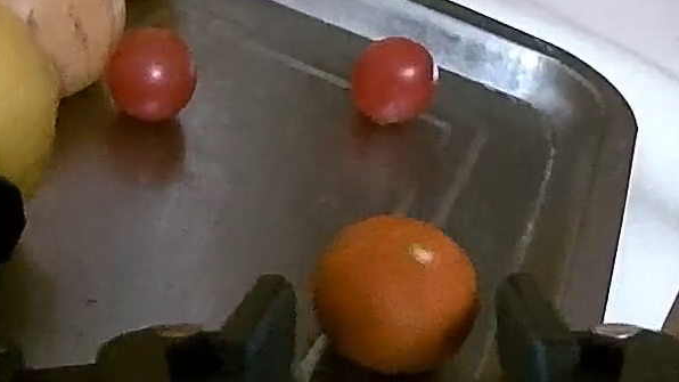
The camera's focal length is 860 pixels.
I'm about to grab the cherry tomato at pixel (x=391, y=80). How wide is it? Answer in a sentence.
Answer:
Width-wise, the cherry tomato at pixel (x=391, y=80) comes in at 0.024 m.
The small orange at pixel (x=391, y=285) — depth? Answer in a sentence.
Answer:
The small orange at pixel (x=391, y=285) lies at roughly 0.159 m from the camera.
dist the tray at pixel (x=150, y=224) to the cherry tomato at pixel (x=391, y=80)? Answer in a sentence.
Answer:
The distance of the tray at pixel (x=150, y=224) from the cherry tomato at pixel (x=391, y=80) is about 0.082 m.
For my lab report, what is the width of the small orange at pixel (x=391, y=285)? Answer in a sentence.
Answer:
Side to side, the width of the small orange at pixel (x=391, y=285) is about 0.032 m.
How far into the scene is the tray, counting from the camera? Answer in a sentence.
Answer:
The camera sees the tray at a depth of 0.189 m.
